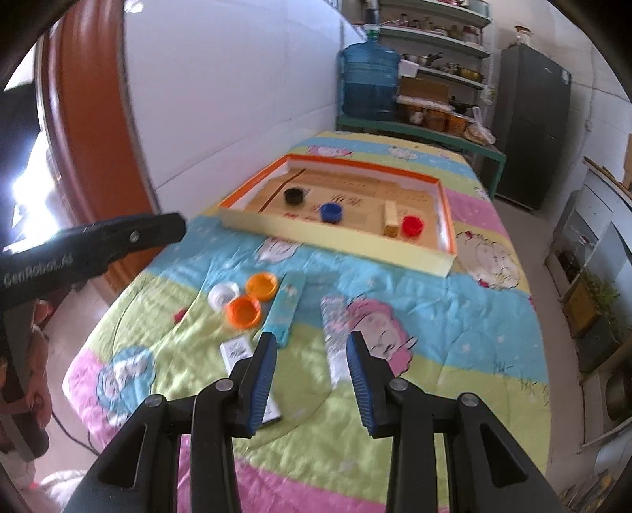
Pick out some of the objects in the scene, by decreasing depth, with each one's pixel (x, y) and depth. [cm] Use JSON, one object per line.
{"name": "black bottle cap", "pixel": [293, 196], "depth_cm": 34.8}
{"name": "blue bottle cap", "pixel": [330, 212], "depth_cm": 32.8}
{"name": "red bottle cap", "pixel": [412, 226], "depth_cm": 30.2}
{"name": "shallow cardboard box", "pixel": [233, 214], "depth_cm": 29.5}
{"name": "wooden block", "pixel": [391, 225], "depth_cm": 28.8}
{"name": "orange bottle cap", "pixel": [264, 286], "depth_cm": 23.7}
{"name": "white bottle cap", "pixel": [221, 294], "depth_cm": 22.8}
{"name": "orange bottle cap", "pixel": [243, 312], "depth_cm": 21.1}

